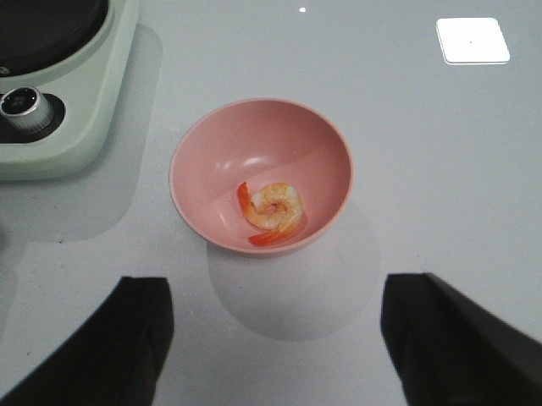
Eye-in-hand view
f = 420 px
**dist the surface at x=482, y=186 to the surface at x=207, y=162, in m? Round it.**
0.23

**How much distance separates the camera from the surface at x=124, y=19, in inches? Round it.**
16

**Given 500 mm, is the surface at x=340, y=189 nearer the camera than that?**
yes

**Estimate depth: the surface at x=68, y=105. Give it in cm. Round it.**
34

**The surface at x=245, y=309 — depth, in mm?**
315

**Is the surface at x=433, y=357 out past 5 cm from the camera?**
yes

